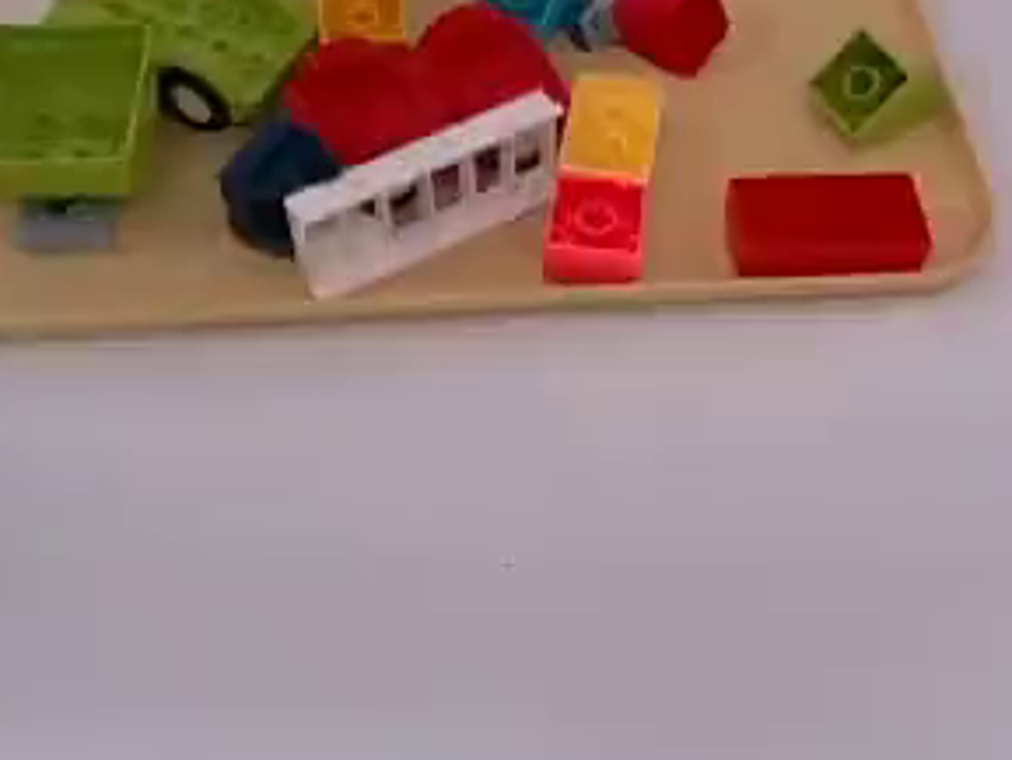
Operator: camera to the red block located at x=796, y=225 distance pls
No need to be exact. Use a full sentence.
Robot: Measured from the camera, the red block located at x=796, y=225 is 46 centimeters away.
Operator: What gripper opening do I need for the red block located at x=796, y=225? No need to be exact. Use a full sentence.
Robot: From the image, the width of the red block located at x=796, y=225 is estimated at 3 centimeters.
